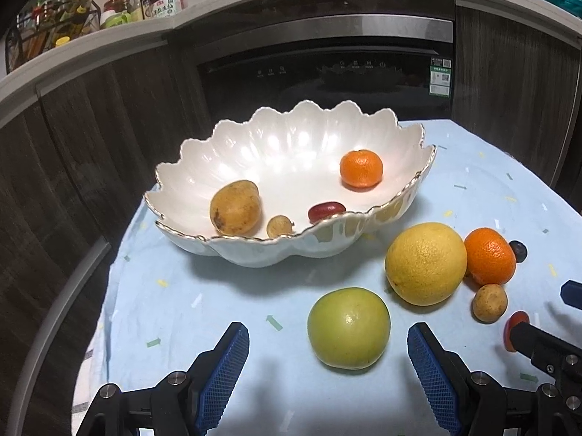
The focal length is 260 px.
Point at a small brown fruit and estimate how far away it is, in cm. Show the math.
Pixel: (280, 226)
Edge pixels: (266, 228), (293, 223)
Size in pixels = √((293 - 266)² + (228 - 223)²) = 27 px
Physical size ≈ 2.2 cm
Distance = focal length × physical size / size in pixels = 260 × 2.2 / 27 = 21.2 cm
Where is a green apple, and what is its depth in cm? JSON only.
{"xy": [349, 328], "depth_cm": 12.8}
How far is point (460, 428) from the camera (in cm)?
5.8
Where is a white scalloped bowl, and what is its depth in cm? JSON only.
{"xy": [374, 219], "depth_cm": 16.7}
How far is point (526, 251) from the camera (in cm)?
18.6
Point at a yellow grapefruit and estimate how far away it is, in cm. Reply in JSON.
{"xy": [424, 263], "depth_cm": 14.7}
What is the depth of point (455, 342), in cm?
15.1
